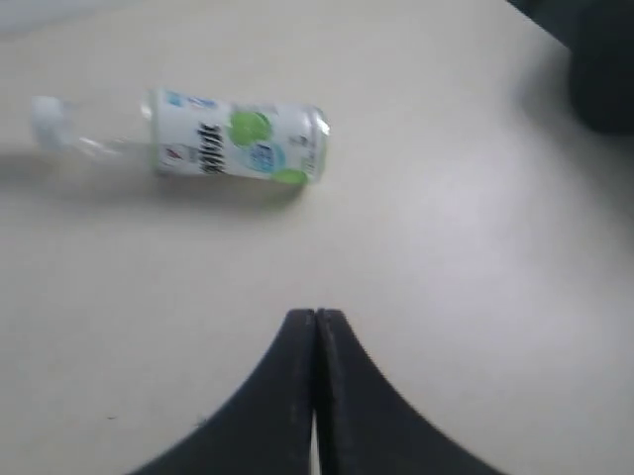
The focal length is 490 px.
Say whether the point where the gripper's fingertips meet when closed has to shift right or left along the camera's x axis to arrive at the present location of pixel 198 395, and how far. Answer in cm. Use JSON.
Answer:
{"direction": "left", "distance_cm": 8.0}

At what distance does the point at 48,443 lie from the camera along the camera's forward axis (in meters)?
0.294

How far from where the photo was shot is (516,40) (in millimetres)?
725

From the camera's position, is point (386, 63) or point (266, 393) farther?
point (386, 63)

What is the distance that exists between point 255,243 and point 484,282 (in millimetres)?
214

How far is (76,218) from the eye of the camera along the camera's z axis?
381 mm

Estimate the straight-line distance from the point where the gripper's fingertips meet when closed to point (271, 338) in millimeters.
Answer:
258

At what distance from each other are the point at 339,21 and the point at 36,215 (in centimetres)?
43.6

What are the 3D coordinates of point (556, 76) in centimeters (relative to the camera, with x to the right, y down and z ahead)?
(34.0, -19.6, 69.4)

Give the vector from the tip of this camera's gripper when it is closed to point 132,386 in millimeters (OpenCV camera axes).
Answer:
(-122, 81, 205)

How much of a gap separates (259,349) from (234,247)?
8.8cm

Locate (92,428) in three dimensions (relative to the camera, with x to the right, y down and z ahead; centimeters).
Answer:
(-13.8, 13.2, 30.5)

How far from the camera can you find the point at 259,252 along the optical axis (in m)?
0.407

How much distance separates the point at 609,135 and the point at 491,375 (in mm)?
416

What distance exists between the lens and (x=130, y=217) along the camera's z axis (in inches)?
15.52

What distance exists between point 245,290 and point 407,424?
322 mm

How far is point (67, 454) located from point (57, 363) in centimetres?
5.7

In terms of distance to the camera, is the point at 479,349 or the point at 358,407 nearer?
the point at 358,407

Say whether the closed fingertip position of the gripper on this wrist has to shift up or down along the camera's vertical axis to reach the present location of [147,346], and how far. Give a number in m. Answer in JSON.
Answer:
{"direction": "down", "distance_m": 0.059}

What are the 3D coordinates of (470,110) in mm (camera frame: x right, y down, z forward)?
(189, -128, 597)

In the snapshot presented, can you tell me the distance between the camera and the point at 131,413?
31.5cm

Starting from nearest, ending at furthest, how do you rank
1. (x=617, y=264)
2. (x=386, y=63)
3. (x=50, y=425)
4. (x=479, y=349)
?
(x=50, y=425)
(x=479, y=349)
(x=617, y=264)
(x=386, y=63)

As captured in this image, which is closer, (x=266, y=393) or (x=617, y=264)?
(x=266, y=393)

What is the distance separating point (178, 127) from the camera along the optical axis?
1.252 ft

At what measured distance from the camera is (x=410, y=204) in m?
0.483

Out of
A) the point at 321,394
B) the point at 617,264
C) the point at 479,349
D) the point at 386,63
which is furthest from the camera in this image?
the point at 386,63

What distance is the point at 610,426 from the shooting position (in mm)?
399
